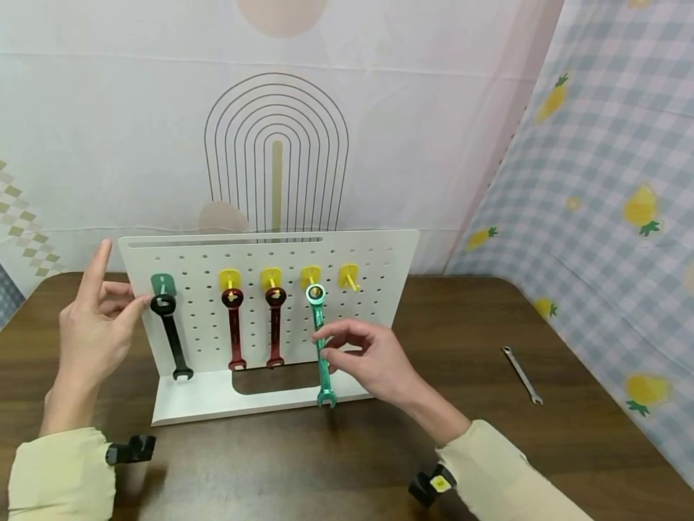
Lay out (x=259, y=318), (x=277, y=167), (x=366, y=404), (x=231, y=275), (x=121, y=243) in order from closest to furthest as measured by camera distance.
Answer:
(x=121, y=243) < (x=231, y=275) < (x=259, y=318) < (x=366, y=404) < (x=277, y=167)

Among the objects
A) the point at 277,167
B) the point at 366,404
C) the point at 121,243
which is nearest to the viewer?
the point at 121,243

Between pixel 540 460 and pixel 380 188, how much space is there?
0.529 metres

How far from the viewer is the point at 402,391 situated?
370mm

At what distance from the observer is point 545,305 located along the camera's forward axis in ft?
2.495

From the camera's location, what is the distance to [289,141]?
574 millimetres

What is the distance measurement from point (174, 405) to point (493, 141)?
70.8cm

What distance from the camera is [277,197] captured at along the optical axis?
0.635 m

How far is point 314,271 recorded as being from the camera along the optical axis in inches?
17.88

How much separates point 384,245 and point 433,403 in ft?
0.694

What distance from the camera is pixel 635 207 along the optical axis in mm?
585

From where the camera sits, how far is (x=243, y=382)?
51.7 centimetres

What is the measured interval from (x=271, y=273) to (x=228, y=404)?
8.78 inches

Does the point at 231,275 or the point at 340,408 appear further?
the point at 340,408

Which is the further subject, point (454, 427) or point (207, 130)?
point (207, 130)

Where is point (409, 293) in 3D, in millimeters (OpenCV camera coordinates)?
(131, 77, 738)

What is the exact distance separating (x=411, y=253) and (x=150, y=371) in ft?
1.479

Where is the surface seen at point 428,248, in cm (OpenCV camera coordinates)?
(18.8, -3.0, 81.7)

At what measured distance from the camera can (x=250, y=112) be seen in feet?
1.719

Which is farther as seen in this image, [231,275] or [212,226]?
[212,226]

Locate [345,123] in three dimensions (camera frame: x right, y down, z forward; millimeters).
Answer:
(-3, -250, 570)

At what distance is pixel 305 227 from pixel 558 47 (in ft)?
1.614

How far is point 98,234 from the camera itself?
61.0 centimetres
